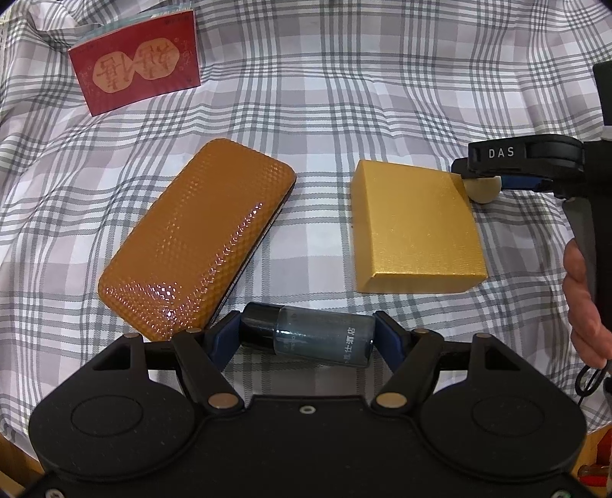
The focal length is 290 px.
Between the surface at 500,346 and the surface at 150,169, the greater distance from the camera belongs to the surface at 150,169.
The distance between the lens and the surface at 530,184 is 17 cm.
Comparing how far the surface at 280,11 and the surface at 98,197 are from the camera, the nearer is the surface at 98,197.
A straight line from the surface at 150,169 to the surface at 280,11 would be 23 cm long.
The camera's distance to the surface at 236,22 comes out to 25 cm.
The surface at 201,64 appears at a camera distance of 28 cm.
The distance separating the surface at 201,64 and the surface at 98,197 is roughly 21 cm.
